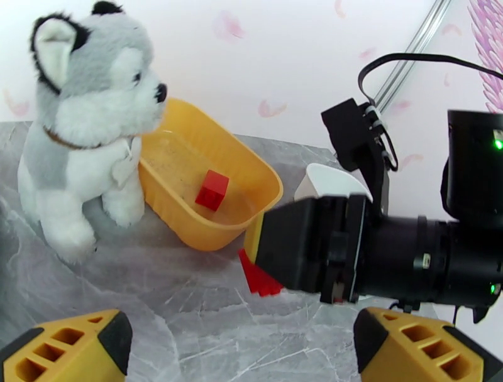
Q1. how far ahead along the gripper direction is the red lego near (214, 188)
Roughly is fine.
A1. Roughly 25 centimetres ahead of the tips.

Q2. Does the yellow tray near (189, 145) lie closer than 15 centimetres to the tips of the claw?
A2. no

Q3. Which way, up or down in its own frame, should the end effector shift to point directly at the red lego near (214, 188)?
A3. In the gripper's own frame, pointing straight at the red lego near (214, 188) requires the gripper to move down.

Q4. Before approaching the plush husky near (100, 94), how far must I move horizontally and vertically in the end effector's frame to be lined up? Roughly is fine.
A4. It's 10 centimetres to the left and 8 centimetres up in the gripper's frame.

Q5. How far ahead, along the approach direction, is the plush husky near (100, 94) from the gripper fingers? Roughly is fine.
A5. Roughly 10 centimetres ahead of the tips.

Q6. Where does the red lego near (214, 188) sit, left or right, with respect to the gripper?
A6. The answer is left.

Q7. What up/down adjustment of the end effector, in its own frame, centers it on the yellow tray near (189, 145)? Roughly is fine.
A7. The up/down move of the end effector in its own frame that lines it up with the yellow tray near (189, 145) is 4 centimetres down.

